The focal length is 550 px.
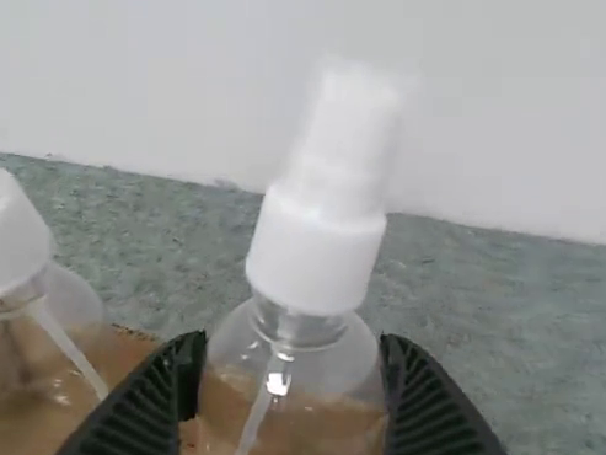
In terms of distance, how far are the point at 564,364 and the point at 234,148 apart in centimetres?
24.3

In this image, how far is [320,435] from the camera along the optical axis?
0.396 ft

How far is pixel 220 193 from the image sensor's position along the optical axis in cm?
38.6

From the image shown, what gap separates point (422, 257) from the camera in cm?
37.3

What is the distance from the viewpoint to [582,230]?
39.2 centimetres

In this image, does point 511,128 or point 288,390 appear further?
point 511,128

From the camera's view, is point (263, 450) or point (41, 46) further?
point (41, 46)

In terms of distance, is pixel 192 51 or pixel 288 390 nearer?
pixel 288 390

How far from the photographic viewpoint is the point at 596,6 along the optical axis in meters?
0.276

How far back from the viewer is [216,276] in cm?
32.7

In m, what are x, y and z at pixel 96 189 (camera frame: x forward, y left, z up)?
(0.371, 0.136, 0.025)

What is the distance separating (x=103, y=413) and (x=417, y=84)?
0.890 ft

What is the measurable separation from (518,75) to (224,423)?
0.261 meters

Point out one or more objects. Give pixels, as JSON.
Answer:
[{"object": "upright bottle", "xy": [295, 310]}]

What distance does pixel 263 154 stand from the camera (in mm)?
370

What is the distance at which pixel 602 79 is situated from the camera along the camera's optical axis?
30.2 cm

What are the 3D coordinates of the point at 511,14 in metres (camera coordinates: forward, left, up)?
(0.282, -0.106, 0.108)

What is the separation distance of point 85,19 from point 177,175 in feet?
0.360
